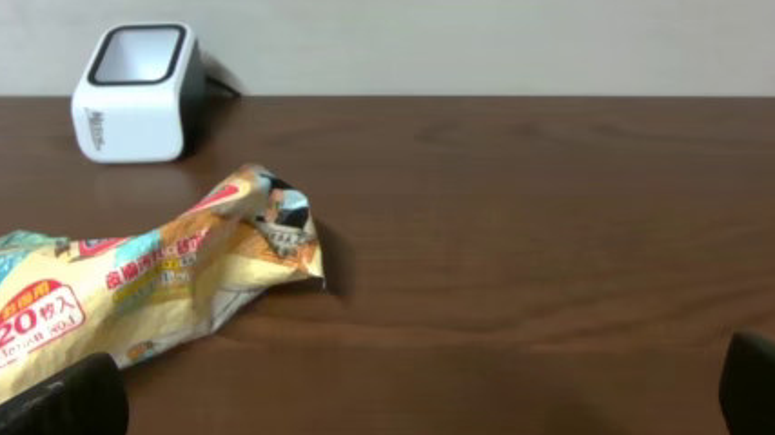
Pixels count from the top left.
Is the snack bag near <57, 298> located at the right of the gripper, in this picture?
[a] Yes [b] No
b
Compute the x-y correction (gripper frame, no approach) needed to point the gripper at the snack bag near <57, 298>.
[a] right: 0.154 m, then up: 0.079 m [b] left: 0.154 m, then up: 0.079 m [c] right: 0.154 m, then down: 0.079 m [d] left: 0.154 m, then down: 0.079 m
d
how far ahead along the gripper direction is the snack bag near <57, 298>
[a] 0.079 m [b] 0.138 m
b
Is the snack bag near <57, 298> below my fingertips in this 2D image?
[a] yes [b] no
b
